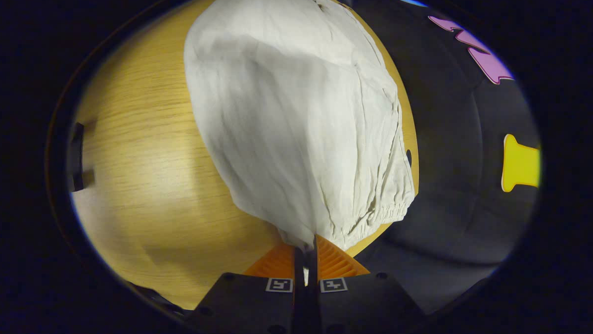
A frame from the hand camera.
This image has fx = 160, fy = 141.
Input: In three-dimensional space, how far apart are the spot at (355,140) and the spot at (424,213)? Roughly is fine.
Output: ~50 centimetres
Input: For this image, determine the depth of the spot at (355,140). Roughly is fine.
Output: ~17 centimetres
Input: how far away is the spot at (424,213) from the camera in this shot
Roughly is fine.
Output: ~40 centimetres
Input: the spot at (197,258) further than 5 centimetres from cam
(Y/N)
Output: Y
